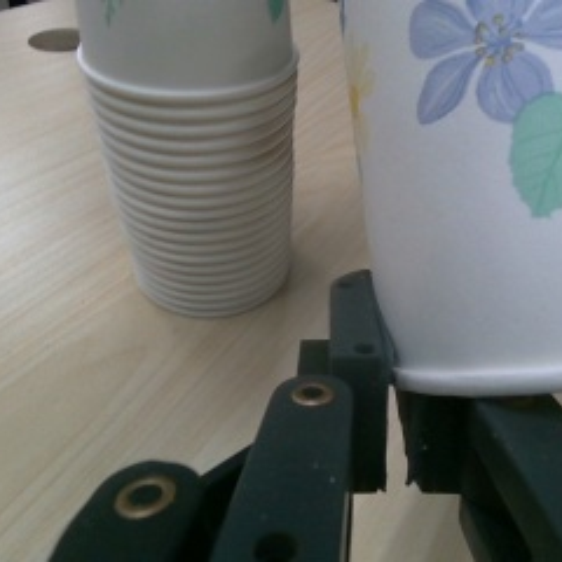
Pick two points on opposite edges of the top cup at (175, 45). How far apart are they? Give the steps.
Actual size ≈ 6.2 cm
Edges: (83, 45), (291, 45)
Size in pixels = 291 - 83 = 208 px
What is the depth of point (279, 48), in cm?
15.7
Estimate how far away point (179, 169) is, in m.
0.165
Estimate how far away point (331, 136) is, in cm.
33.0
